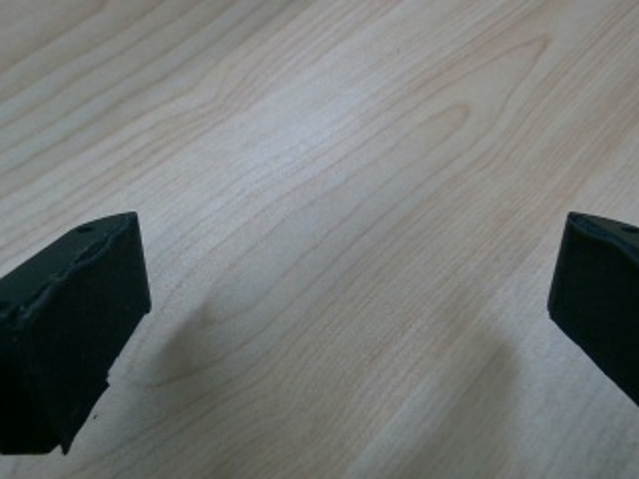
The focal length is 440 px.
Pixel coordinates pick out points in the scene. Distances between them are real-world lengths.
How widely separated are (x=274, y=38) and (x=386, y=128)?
0.180ft

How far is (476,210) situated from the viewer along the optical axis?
0.13 m

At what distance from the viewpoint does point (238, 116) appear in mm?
140

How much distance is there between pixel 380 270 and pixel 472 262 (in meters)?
0.03

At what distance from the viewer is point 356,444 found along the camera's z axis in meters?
0.10

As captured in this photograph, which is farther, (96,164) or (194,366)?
(96,164)

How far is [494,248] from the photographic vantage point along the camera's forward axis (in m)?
0.12

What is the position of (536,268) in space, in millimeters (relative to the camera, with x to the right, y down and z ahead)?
(60, 8, 121)

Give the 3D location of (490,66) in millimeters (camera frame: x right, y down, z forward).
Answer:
(61, -62, 155)

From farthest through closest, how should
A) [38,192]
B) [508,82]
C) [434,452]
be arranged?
1. [508,82]
2. [38,192]
3. [434,452]

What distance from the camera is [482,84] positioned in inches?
5.93

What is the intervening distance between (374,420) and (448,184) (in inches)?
2.81

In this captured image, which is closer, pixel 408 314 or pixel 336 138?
pixel 408 314

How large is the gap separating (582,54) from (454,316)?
0.384ft

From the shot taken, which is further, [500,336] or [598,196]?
[598,196]

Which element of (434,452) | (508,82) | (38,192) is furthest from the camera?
(508,82)

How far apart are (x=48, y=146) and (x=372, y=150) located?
9.9 cm

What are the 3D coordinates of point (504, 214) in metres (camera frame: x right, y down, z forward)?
(0.055, -0.007, 0.128)

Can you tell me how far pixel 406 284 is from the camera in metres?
0.12

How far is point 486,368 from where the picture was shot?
0.355 ft

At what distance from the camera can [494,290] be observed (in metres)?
0.12

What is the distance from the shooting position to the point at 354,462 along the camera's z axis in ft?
0.32

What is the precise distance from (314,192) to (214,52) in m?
0.07
